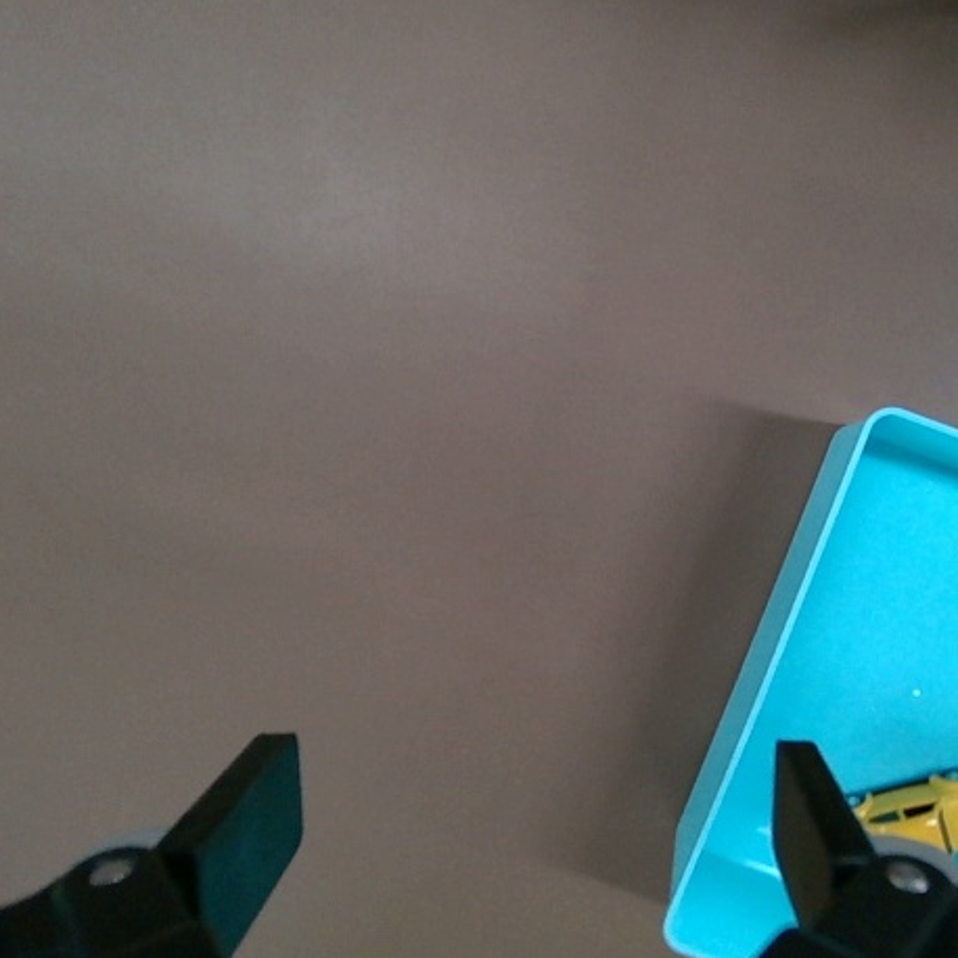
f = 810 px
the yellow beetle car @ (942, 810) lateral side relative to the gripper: Right
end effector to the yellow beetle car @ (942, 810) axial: 0.314 metres
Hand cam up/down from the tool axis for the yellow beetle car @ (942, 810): Down
